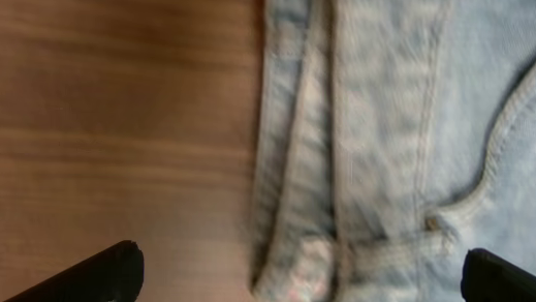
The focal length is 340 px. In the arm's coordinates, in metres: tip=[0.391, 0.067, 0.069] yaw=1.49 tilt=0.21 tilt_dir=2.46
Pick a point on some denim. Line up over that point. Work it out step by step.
Denim: pixel (474, 133)
Spot straight below the gripper: (289, 194)
Gap right in the image ~ 0.085 m
Gap up in the image ~ 0.021 m
Image right, in the arm's axes = (cos(yaw), sin(yaw)) = (cos(1.49), sin(1.49)) = (0.081, 0.997)
Image up, in the arm's axes = (-sin(yaw), cos(yaw)) = (-0.997, 0.081)
Move = gap right * image right + gap up * image up = 0.085 * (0.081, 0.997) + 0.021 * (-0.997, 0.081) = (-0.014, 0.086) m
New position = tip + move = (0.391, 0.067) + (-0.014, 0.086) = (0.377, 0.153) m
Length of the move = sqrt((-0.014)**2 + 0.086**2) = 0.087 m
Lined up before moving (within 0.02 m)? 0.087 >= 0.02, so no
